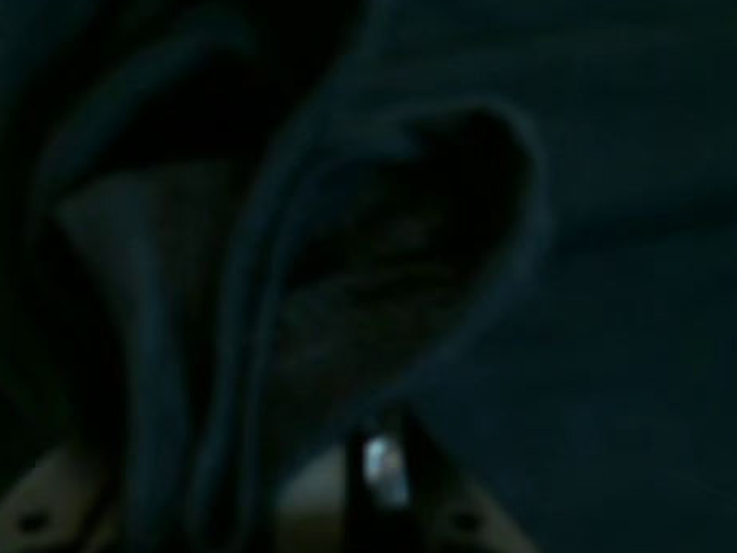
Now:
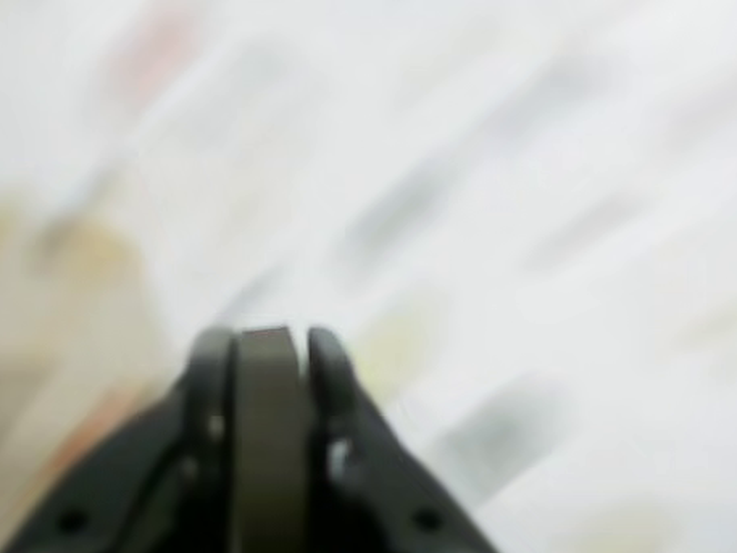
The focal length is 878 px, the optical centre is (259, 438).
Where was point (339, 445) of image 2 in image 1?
on the gripper
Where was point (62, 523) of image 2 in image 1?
on the gripper
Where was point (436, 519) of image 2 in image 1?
on the gripper
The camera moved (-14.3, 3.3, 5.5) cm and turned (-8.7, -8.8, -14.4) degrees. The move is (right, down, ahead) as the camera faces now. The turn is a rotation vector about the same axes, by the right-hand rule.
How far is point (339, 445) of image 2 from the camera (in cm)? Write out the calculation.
Same point in image 1: it moves with the camera, so can't triangulate
Depth ≈ 9.9 cm
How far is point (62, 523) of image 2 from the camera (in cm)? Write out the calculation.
Same point in image 1: it moves with the camera, so can't triangulate
Depth ≈ 8.9 cm
